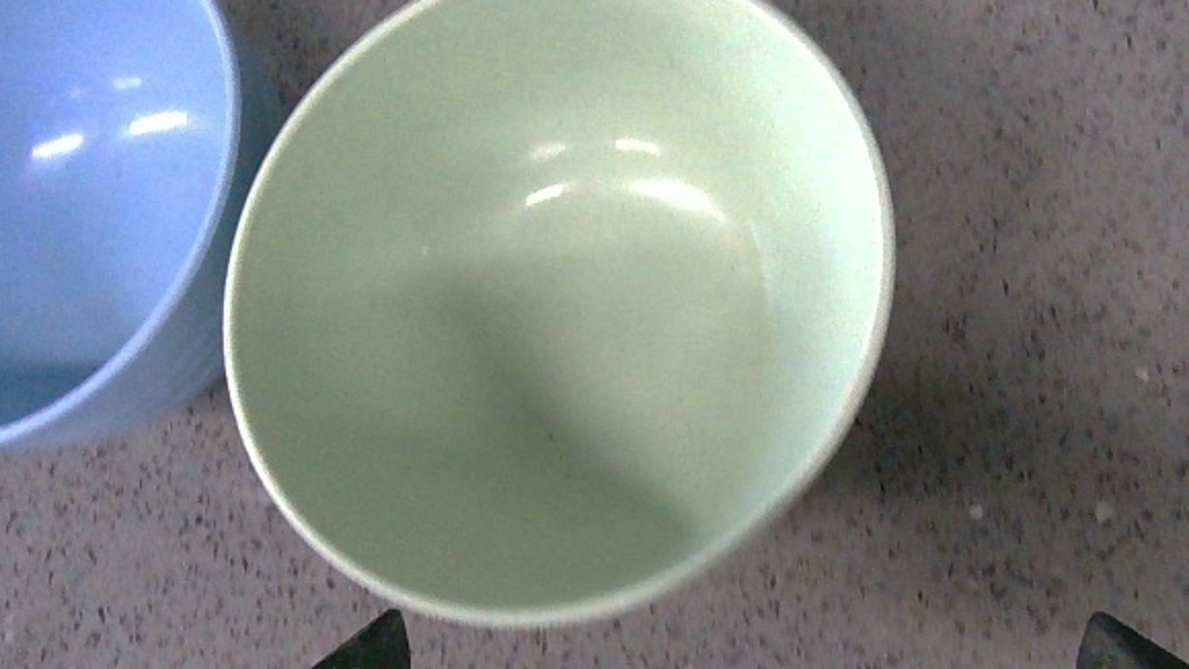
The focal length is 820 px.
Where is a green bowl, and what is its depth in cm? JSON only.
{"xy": [555, 286], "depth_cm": 21.3}
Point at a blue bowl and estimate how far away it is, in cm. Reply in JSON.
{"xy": [93, 183], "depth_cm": 24.4}
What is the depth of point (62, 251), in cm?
24.1
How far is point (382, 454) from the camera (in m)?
0.182
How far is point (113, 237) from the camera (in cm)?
24.2
